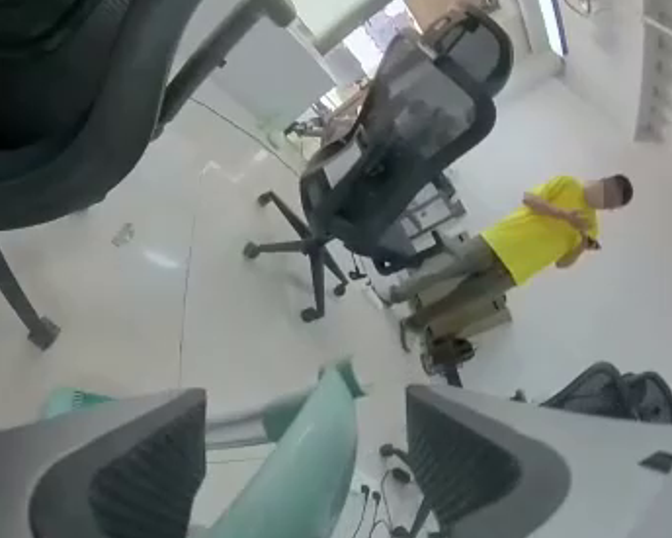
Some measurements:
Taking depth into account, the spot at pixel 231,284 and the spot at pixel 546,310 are 10.5ft apart.
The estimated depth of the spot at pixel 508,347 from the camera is 9.8ft.
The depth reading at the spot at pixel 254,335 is 4.1ft.
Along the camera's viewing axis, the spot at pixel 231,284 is 4.1ft out.
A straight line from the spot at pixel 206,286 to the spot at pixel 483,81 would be 3.9ft long.
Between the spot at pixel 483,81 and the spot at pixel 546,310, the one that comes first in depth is the spot at pixel 483,81.
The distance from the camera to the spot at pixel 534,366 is 9.1ft.
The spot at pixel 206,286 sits 3.7ft from the camera.
